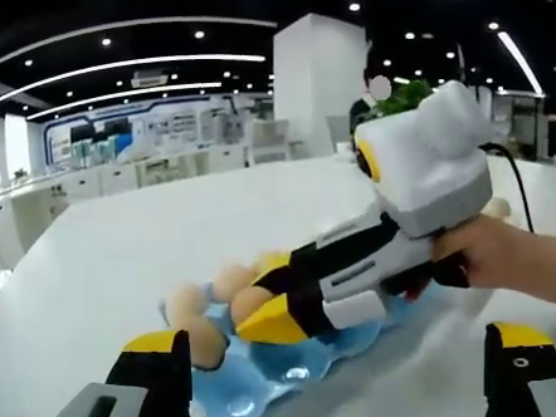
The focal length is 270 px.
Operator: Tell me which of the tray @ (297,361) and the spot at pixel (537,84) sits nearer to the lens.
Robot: the tray @ (297,361)
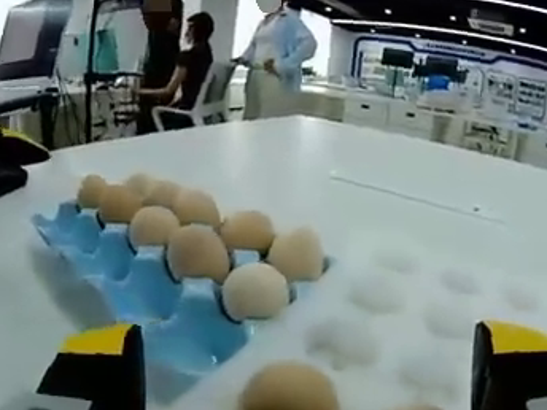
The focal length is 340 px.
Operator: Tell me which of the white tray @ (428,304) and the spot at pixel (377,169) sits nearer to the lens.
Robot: the white tray @ (428,304)
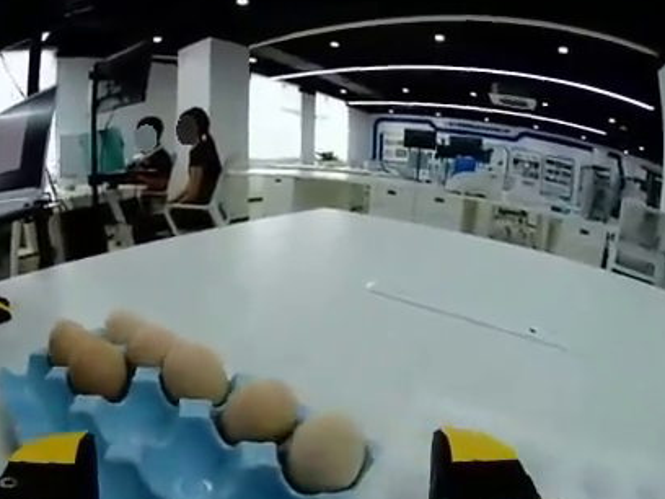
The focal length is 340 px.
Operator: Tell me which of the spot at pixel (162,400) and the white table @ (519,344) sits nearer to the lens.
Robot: the spot at pixel (162,400)
